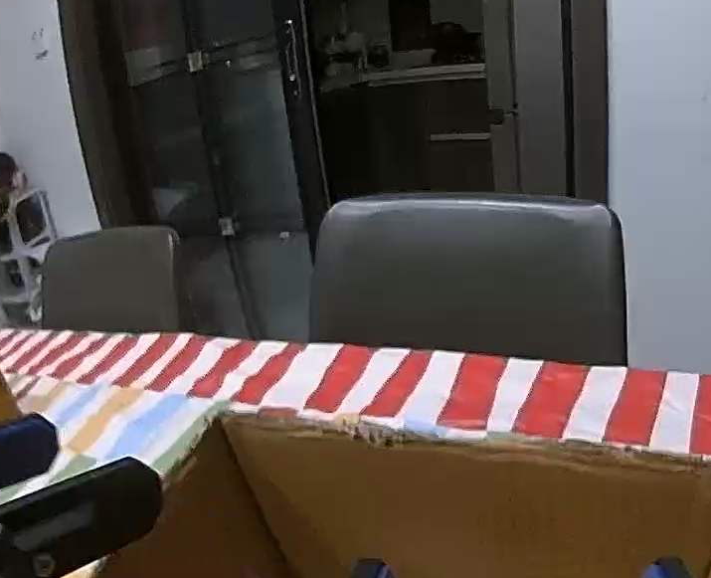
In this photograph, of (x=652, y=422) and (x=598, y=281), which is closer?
(x=652, y=422)

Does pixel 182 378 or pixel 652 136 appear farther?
pixel 652 136

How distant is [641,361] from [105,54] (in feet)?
6.083

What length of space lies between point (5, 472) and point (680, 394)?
49.2cm

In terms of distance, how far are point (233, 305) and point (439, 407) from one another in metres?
1.586

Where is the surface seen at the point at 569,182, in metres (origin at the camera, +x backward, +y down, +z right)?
(-1.265, -0.241, 0.449)

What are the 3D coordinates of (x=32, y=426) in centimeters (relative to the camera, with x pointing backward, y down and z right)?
(-16.6, 3.5, -10.1)

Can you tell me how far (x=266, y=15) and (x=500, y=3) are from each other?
60.2 centimetres

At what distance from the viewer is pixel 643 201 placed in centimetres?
116.1

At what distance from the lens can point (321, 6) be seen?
373.0 cm

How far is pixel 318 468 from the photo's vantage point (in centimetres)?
27.0

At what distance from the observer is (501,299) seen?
2.180ft

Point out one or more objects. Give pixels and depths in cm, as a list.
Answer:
- open cardboard box (499, 506): 23.5 cm

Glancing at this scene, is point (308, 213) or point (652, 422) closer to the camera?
point (652, 422)

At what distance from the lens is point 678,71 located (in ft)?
3.350

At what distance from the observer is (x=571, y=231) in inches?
24.88

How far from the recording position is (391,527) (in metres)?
0.270

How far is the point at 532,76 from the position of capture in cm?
136.1
